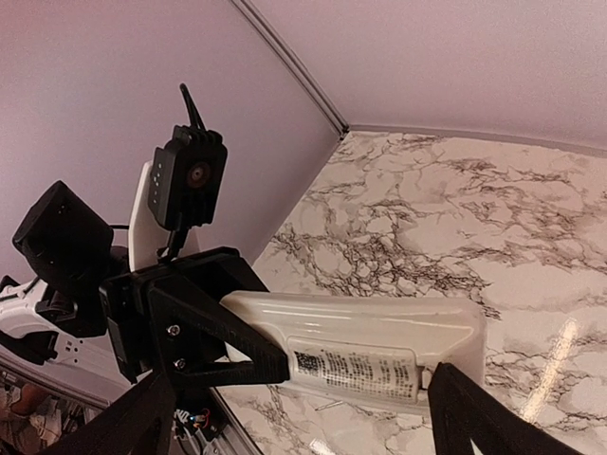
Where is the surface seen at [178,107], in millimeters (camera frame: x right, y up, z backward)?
(-262, 262, -667)

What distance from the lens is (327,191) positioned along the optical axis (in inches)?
30.20

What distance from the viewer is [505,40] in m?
0.38

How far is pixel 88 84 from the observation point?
1.777 feet

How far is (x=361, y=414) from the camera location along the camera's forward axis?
1.357 ft

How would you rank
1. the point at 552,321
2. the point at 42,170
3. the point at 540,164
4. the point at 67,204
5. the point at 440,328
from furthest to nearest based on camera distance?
the point at 42,170 → the point at 540,164 → the point at 552,321 → the point at 67,204 → the point at 440,328

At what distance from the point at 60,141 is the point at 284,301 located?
25.65 inches

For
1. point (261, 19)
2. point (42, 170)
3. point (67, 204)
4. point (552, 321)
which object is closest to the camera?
point (67, 204)

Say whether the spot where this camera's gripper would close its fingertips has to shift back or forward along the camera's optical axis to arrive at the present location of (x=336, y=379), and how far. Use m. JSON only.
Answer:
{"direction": "forward", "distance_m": 0.027}

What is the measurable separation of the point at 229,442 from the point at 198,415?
93mm

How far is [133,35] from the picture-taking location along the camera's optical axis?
1.858 feet

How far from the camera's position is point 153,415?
7.7cm

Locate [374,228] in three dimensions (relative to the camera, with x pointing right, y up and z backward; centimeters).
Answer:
(14.9, -0.7, -61.2)

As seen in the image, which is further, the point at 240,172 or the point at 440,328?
the point at 240,172

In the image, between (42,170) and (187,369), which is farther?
(42,170)

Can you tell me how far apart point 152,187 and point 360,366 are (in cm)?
13.6

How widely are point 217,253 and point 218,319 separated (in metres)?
0.07

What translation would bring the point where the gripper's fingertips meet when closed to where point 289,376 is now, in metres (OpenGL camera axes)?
(-0.005, -0.017, -0.043)

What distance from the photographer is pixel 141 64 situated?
0.60 m

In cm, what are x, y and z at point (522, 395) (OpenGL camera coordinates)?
(27.6, -20.9, -29.6)

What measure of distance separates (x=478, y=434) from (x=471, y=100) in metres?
0.63

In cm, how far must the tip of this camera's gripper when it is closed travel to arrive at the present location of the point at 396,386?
3.7

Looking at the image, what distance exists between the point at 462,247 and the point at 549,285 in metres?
0.16

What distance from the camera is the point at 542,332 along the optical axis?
1.056ft

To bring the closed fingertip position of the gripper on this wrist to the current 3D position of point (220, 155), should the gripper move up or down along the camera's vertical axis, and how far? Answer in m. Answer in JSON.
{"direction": "up", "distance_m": 0.089}

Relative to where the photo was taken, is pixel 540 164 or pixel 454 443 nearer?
pixel 454 443

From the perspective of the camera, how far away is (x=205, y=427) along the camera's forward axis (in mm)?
548
